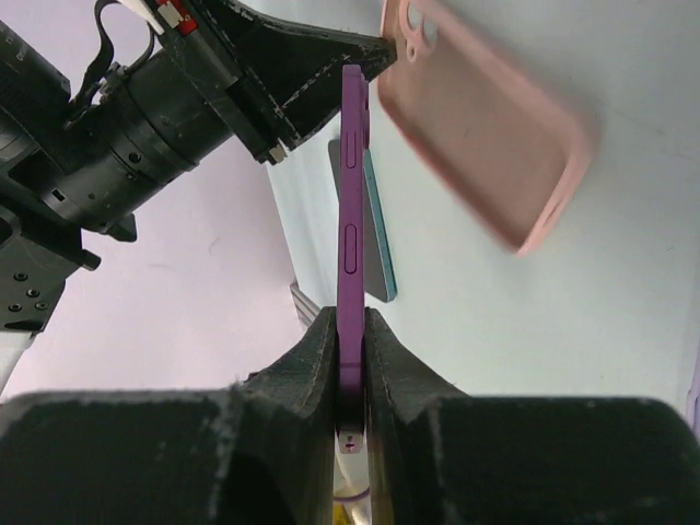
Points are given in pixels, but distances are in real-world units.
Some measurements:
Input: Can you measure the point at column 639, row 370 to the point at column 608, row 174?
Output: 8.1 centimeters
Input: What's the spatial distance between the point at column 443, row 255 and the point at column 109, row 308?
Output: 64.2 centimeters
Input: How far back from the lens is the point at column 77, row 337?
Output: 70.3 centimeters
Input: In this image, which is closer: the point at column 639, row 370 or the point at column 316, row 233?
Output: The point at column 639, row 370
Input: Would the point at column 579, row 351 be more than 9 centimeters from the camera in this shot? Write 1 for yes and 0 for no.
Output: 1
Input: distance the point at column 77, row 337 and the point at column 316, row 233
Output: 47.2 centimeters
